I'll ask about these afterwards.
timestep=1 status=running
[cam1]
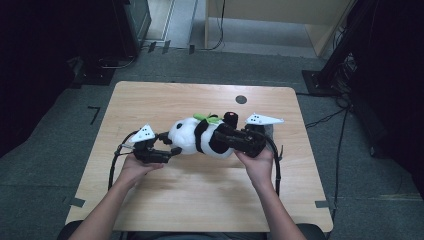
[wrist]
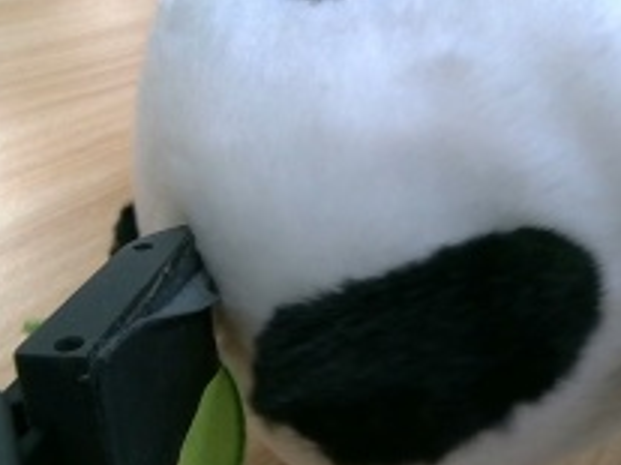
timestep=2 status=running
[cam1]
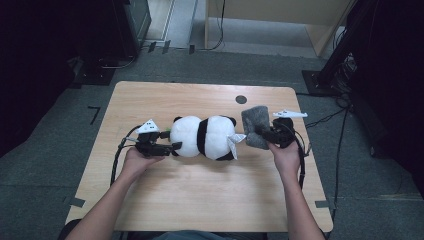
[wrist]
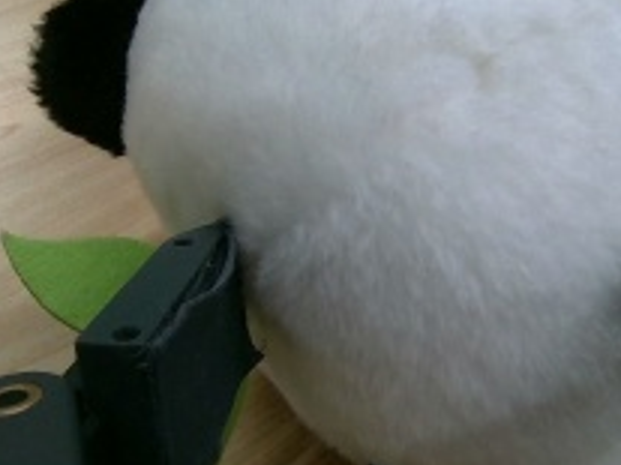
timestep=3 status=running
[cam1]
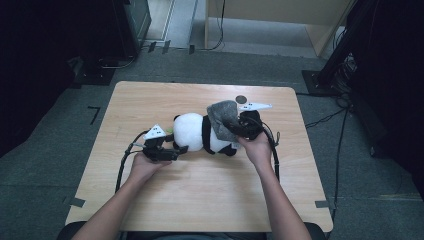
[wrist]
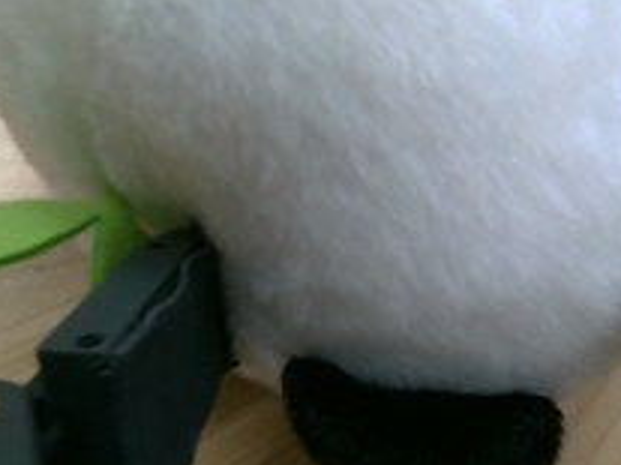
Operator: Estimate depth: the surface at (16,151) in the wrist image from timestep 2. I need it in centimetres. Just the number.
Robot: 19.6
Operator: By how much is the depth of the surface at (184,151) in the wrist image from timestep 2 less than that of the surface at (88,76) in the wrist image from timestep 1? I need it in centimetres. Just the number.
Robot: 20.5
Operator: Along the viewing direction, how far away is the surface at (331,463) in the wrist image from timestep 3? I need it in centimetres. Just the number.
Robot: 8.2
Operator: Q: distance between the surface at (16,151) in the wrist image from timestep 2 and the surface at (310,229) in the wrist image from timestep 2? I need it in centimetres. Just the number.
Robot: 12.4
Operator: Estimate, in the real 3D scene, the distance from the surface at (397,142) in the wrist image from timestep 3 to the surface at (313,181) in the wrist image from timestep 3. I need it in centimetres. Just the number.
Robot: 1.7
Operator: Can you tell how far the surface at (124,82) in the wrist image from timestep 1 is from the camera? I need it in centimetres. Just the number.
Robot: 31.6
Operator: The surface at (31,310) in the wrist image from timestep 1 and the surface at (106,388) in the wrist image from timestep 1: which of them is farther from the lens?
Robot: surface at (31,310) in the wrist image from timestep 1
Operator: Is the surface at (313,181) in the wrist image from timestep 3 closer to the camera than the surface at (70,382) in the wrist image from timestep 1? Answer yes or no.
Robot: no
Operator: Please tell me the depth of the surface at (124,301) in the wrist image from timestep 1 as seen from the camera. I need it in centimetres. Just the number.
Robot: 7.5
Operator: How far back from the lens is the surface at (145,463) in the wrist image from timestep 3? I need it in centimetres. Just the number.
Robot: 6.9
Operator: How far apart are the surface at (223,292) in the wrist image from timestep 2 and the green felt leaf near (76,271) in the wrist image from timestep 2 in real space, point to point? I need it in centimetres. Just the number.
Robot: 9.3
